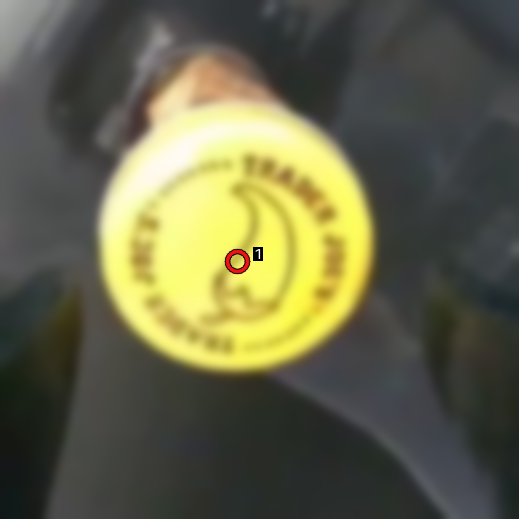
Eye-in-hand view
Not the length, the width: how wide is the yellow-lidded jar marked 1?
4.8 cm
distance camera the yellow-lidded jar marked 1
11.4 cm
